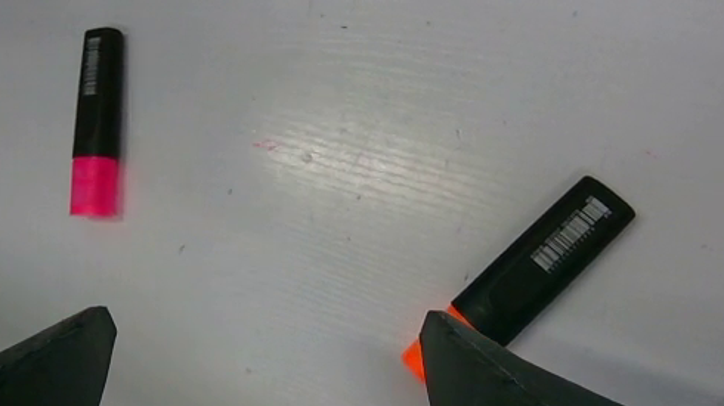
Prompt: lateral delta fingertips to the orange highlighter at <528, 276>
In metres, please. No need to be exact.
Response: Approximately 0.10 m right.

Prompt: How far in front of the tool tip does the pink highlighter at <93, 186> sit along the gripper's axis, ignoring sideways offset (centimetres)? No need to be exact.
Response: The pink highlighter at <93, 186> is 15 cm ahead.

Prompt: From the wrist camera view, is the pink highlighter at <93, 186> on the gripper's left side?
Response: yes

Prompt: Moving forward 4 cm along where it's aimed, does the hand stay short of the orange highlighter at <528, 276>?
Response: yes

